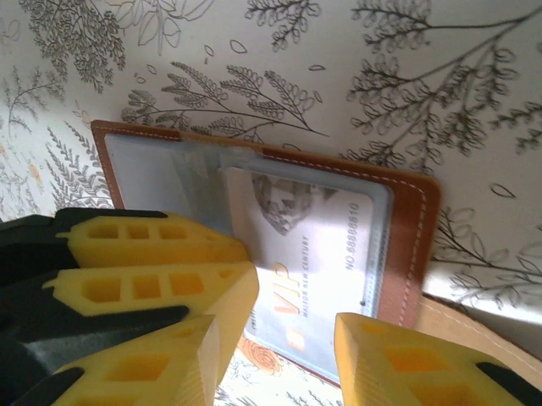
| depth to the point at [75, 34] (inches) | 6.1 |
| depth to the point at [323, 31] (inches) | 3.5 |
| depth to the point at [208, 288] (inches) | 4.1 |
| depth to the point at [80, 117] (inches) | 7.3 |
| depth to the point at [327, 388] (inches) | 6.3 |
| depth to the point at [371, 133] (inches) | 3.7 |
